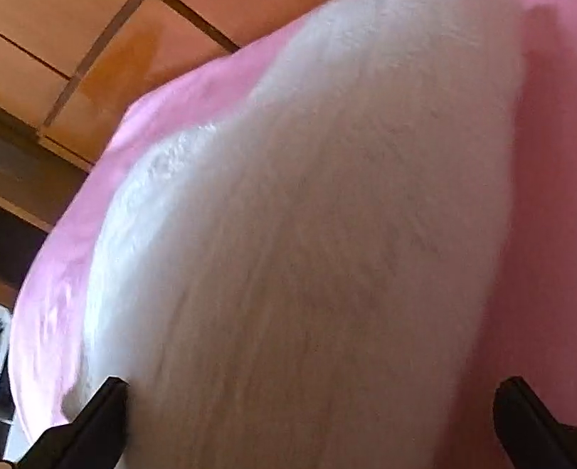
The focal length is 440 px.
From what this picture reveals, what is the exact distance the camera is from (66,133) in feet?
3.128

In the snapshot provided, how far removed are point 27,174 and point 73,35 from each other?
1.079 m

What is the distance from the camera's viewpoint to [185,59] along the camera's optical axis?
0.594 meters

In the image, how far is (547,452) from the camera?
0.075m

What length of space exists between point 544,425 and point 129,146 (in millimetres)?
637

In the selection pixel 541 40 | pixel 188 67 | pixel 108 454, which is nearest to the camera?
pixel 108 454

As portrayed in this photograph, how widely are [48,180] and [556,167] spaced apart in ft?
5.615

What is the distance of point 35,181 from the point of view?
1.459 meters

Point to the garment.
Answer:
(312,248)

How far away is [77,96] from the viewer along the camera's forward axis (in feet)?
2.536

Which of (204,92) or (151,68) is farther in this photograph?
(151,68)

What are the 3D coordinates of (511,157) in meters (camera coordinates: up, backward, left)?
(0.033, -0.163, -0.092)

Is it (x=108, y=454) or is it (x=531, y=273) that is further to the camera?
(x=531, y=273)

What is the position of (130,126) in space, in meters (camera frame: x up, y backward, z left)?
(0.177, -0.664, 0.258)

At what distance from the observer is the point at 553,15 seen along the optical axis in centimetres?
18.2

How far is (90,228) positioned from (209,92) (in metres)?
0.244

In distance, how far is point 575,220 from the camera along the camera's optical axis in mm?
132

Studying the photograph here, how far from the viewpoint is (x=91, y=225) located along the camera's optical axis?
559mm
